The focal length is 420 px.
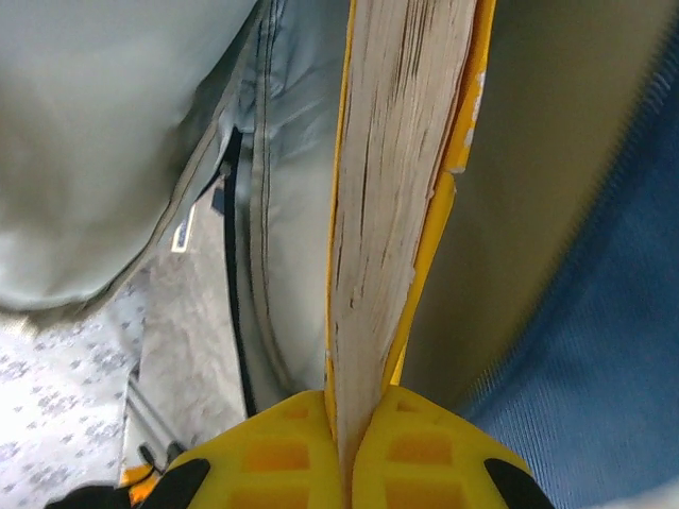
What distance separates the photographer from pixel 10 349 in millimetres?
565

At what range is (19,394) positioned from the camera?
579mm

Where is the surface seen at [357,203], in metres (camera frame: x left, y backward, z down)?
(-0.003, -0.072, -0.009)

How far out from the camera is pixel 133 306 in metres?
0.663

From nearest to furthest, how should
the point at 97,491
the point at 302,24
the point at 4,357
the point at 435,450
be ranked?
the point at 435,450 → the point at 302,24 → the point at 97,491 → the point at 4,357

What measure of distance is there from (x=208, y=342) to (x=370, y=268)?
42.9 centimetres

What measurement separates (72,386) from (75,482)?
16.0 centimetres

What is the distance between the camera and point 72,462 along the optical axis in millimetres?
637

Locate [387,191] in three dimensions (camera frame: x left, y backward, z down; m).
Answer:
(-0.008, -0.074, -0.011)

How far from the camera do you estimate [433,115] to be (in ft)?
0.242

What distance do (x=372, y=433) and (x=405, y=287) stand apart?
1.05 inches

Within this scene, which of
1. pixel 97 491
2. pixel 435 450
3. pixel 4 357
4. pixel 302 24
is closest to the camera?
pixel 435 450

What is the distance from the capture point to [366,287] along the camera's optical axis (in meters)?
0.076

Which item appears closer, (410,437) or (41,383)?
(410,437)

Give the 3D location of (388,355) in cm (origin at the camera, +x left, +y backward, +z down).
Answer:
(-0.9, -8.1, 2.0)

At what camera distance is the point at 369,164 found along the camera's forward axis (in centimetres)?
7.1

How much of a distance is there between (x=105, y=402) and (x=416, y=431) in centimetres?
73.1

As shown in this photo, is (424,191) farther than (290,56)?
No

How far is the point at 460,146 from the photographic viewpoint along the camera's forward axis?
0.251 ft

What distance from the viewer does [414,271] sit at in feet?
0.260

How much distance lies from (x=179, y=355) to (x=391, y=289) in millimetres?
510

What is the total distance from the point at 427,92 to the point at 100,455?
796 mm

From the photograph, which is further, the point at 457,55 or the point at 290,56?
the point at 290,56
